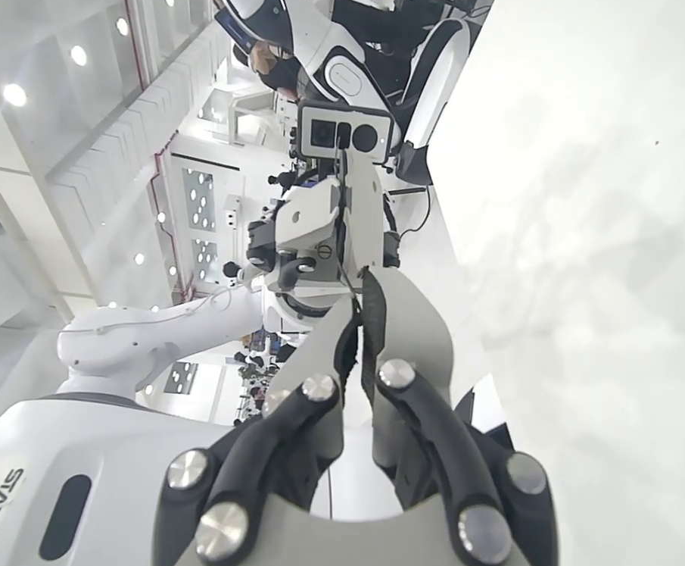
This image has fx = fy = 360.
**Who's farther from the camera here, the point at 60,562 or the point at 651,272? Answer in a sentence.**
Between the point at 60,562 and the point at 651,272, the more distant from the lens is the point at 60,562.

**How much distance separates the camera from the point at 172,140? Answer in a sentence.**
The z-distance from the camera to the point at 172,140 is 5.595 m.

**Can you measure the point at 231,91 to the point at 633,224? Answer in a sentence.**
The 3D distance between the point at 231,91 and the point at 633,224 comes to 6.498 m.

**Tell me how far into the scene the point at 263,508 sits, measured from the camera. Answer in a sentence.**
The point at 263,508 sits 0.063 m from the camera.

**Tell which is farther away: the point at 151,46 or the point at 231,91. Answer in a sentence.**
Comparing how far the point at 151,46 and the point at 231,91 are from the camera, the farther is the point at 231,91.

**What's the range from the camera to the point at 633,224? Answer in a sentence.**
The range from the camera to the point at 633,224 is 0.192 m.

